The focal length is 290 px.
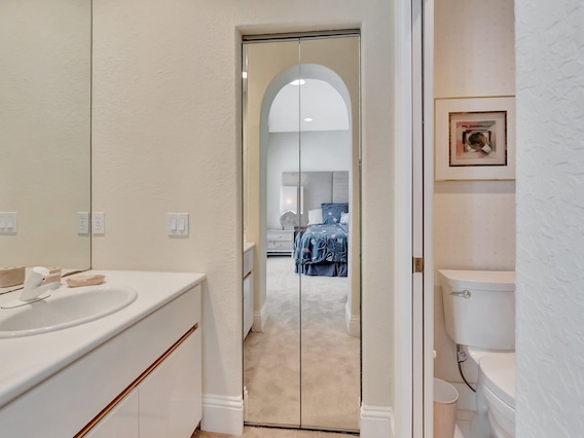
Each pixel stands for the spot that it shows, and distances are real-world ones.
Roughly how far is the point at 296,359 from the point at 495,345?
107 centimetres

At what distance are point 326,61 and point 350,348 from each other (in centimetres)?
167

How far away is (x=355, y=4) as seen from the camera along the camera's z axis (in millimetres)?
1510

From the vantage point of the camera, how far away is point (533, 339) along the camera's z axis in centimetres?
33

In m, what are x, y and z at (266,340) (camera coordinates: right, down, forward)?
(-0.15, 0.75, 1.81)

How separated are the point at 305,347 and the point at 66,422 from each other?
4.05 feet

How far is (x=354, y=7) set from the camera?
151 centimetres

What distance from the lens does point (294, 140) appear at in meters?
1.76

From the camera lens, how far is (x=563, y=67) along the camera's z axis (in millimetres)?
276

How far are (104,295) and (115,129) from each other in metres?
0.92

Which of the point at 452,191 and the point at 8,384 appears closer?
the point at 8,384

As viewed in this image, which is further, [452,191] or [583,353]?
[452,191]

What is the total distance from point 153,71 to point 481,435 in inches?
105

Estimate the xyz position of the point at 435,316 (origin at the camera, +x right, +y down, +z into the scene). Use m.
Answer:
(0.82, 0.56, 1.68)

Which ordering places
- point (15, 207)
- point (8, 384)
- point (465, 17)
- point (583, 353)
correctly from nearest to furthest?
point (583, 353) → point (8, 384) → point (15, 207) → point (465, 17)

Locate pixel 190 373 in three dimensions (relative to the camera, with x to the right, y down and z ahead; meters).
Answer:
(-0.50, 0.76, 1.46)

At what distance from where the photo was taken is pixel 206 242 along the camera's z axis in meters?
1.62

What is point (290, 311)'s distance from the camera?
1.80 metres

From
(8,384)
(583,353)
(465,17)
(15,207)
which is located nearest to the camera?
(583,353)

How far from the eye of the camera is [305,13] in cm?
154

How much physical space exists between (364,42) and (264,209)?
3.45 feet

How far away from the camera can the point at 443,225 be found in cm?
167

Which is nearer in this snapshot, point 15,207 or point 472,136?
point 15,207
